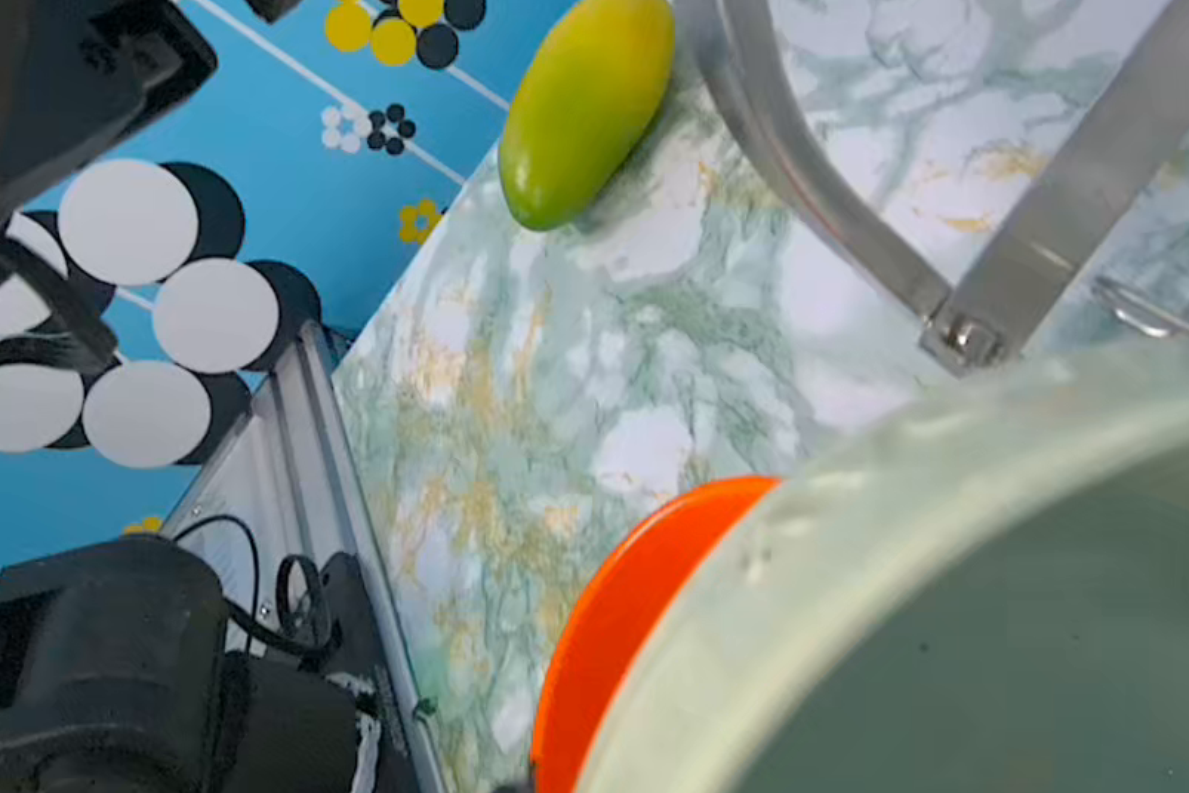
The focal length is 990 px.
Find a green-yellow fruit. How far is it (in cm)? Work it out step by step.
Pixel: (598, 73)
Edges: (526, 71), (641, 135)
Size in pixels = sqrt((641 - 526)^2 + (135 - 71)^2) = 132 px
Real size: about 6.0 cm
Depth = focal length * real size / size in pixels = 990 * 6.0 / 132 = 45.0 cm
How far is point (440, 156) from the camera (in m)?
0.673
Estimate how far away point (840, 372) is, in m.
0.323
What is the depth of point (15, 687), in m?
0.334
